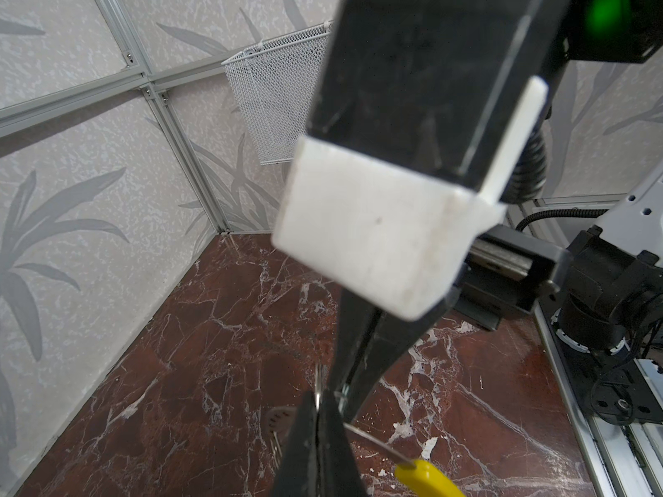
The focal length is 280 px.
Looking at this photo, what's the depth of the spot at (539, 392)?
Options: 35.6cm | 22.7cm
35.6cm

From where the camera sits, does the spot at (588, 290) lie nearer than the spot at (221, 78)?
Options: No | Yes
Yes

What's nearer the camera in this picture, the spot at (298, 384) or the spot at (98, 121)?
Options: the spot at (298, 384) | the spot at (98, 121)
the spot at (298, 384)

